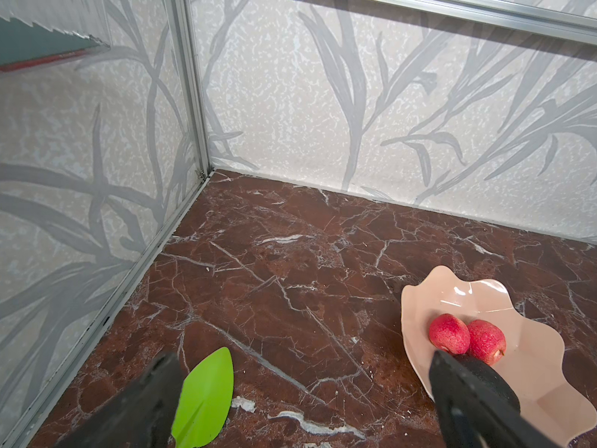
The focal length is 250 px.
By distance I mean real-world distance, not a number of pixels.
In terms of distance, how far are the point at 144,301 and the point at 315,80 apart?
0.514 metres

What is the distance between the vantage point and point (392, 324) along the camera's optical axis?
429 millimetres

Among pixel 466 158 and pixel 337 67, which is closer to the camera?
pixel 337 67

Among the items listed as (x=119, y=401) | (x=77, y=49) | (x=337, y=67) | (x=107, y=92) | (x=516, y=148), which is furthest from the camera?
(x=516, y=148)

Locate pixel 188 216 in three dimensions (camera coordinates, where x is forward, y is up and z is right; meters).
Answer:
(0.546, 0.015, -0.235)

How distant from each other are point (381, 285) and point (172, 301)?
0.372m

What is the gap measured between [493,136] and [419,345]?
1.550ft

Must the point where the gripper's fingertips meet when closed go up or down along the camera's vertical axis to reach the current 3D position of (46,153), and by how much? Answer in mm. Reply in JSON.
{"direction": "up", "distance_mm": 132}

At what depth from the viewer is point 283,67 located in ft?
1.752

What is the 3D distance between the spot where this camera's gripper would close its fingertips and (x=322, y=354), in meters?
0.323

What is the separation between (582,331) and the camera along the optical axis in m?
0.458

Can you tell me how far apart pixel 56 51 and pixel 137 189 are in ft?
1.041

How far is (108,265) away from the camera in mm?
448

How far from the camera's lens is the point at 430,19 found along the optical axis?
0.448 metres

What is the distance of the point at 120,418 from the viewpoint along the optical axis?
6.7 centimetres

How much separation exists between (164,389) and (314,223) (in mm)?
497

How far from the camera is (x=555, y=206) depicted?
63.3 cm

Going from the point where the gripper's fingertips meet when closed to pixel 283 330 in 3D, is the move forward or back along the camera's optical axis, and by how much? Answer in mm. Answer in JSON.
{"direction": "forward", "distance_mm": 309}

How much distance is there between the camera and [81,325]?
411mm

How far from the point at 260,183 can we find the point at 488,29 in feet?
1.767

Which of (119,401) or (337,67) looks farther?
(337,67)

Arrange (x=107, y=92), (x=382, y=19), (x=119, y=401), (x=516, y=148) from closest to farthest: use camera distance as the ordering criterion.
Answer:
(x=119, y=401) → (x=107, y=92) → (x=382, y=19) → (x=516, y=148)

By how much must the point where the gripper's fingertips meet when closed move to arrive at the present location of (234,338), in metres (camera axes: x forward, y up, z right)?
(0.292, -0.113, -0.099)

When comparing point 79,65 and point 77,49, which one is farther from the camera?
point 79,65

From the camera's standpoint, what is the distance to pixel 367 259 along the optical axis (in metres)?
0.520

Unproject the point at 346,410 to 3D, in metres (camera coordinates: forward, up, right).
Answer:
(0.338, -0.236, 0.065)

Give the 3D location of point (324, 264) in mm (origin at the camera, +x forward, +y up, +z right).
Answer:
(501, -75, 53)
